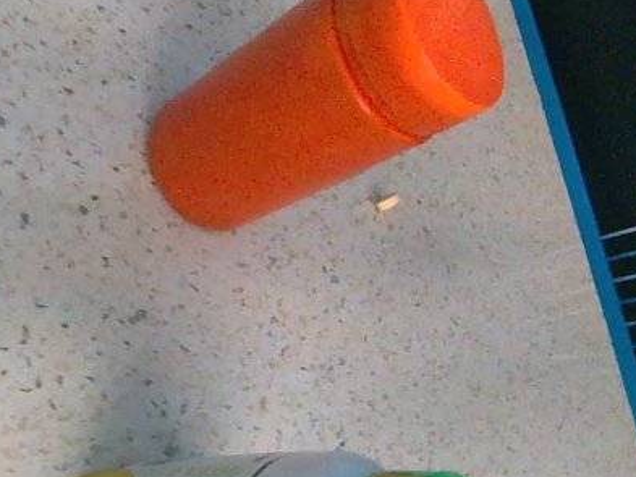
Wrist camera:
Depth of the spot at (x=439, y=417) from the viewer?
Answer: 30.4 centimetres
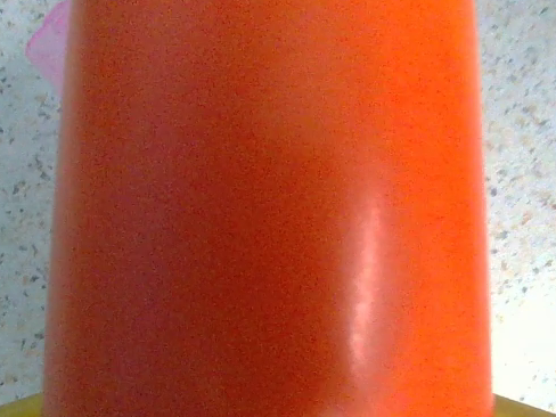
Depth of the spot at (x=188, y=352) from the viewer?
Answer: 4.6 centimetres
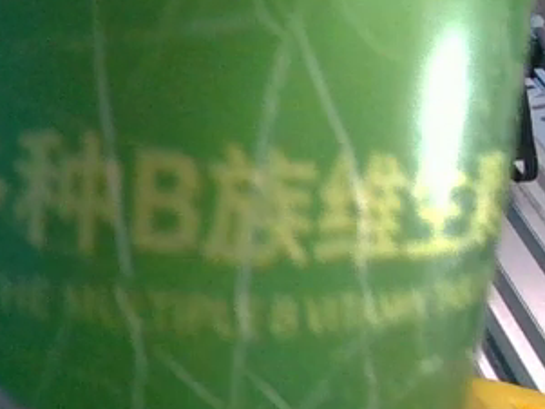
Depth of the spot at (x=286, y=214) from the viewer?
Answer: 3.4 centimetres
